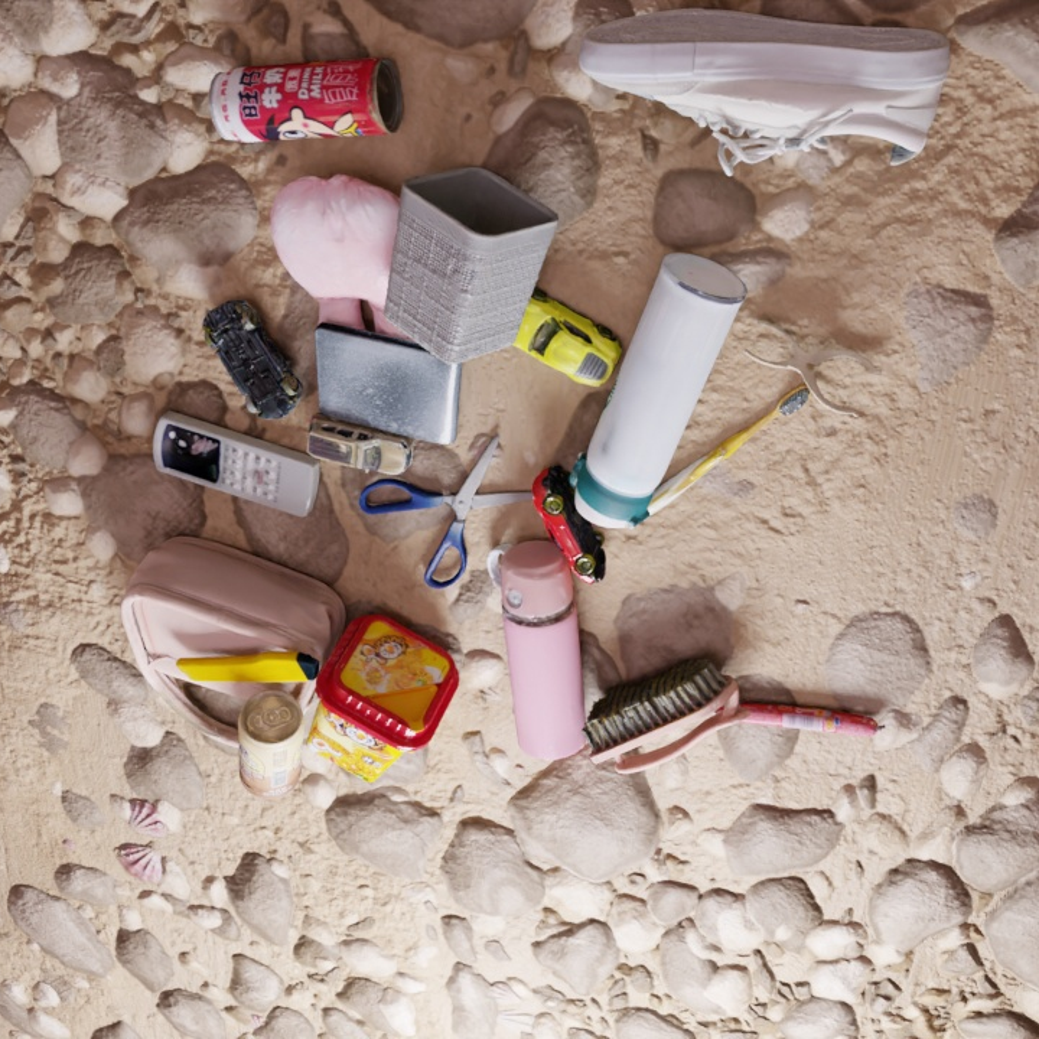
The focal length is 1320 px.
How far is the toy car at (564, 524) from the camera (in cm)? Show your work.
Edges: (543, 469), (599, 581)
True size across the line of sight: about 10.5 cm
Size in pixels = sqrt((599 - 543)^2 + (581 - 469)^2) = 125 px
Depth = focal length * true size / size in pixels = 1320 * 10.5 / 125 = 110.9 cm
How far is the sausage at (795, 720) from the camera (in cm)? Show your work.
Edges: (734, 711), (880, 726)
True size across the line of sight: about 13.0 cm
Size in pixels = sqrt((880 - 734)^2 + (726 - 711)^2) = 147 px
Depth = focal length * true size / size in pixels = 1320 * 13.0 / 147 = 116.7 cm
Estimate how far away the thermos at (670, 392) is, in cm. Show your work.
Edges: (710, 259), (592, 524)
True size across the line of sight: about 22.5 cm
Size in pixels = sqrt((710 - 592)^2 + (524 - 259)^2) = 290 px
Depth = focal length * true size / size in pixels = 1320 * 22.5 / 290 = 102.4 cm
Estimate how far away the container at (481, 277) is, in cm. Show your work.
Edges: (465, 168), (465, 362)
True size across the line of sight: about 14.4 cm
Size in pixels = 362 - 168 = 194 px
Depth = focal length * true size / size in pixels = 1320 * 14.4 / 194 = 98.0 cm
